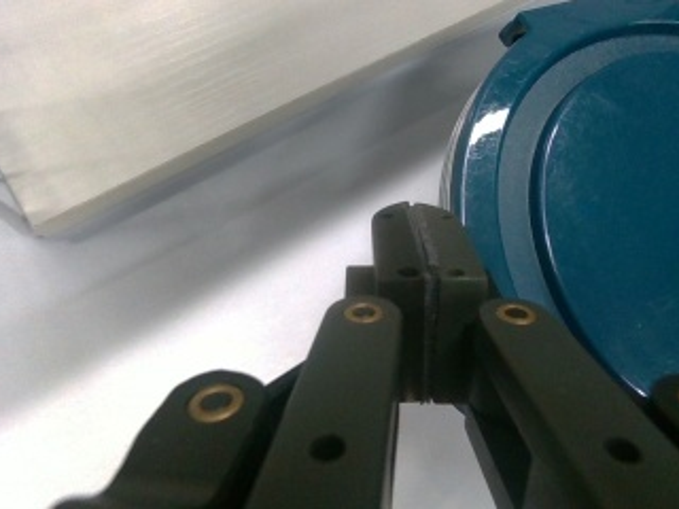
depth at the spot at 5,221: 16.4 cm.
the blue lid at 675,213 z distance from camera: 11.4 cm.
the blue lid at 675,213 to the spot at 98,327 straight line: 17.6 cm.
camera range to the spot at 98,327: 15.6 cm.
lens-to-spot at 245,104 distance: 16.7 cm.
